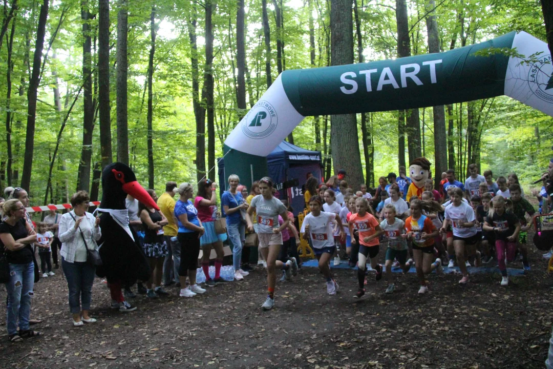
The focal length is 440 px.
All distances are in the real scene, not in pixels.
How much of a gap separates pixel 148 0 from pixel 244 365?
39.5 ft

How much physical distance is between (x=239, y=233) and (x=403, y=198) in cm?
508

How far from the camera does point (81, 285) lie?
20.7 feet

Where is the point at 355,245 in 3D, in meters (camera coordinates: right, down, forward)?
(1.59, 1.23, 8.94)

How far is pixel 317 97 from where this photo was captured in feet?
30.3

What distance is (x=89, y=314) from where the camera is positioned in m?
6.94

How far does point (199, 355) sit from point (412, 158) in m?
13.9

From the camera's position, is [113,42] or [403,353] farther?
[113,42]

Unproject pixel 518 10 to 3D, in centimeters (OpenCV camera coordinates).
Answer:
(640, -460, 1166)

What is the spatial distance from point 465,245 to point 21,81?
66.8ft

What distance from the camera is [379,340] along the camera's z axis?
5.17 meters

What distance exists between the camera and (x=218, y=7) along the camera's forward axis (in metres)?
18.6

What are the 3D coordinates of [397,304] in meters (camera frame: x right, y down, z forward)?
(1.82, 1.81, 6.66)

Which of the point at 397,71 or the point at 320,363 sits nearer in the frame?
the point at 320,363

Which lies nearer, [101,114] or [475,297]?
[475,297]

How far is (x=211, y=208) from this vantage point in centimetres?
867

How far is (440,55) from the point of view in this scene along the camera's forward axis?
8.45 meters

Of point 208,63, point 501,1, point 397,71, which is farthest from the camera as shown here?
point 208,63

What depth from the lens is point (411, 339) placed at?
16.8 ft

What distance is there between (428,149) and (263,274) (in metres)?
20.9

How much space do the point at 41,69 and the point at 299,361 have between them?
836 inches

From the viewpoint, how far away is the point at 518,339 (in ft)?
16.1

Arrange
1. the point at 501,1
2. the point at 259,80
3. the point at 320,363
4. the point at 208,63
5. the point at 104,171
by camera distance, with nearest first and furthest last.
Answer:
the point at 320,363 → the point at 104,171 → the point at 501,1 → the point at 208,63 → the point at 259,80
